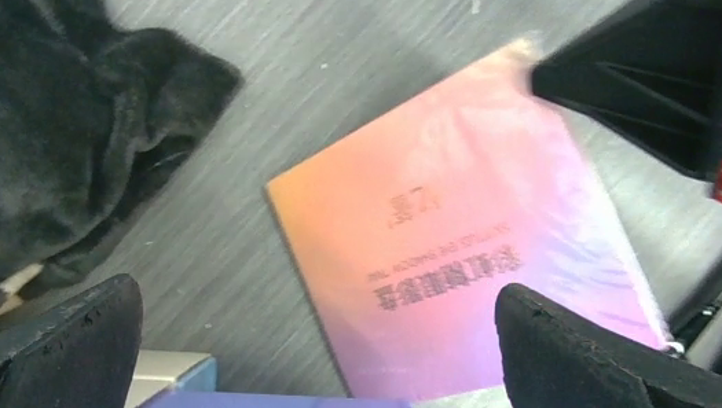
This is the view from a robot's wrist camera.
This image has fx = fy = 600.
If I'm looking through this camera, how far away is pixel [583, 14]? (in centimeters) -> 37.9 cm
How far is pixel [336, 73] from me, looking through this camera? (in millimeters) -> 373 mm
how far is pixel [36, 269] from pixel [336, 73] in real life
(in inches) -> 8.2 in
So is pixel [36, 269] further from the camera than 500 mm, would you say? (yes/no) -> no
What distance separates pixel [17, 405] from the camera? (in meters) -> 0.085 m
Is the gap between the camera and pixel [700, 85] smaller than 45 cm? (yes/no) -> yes
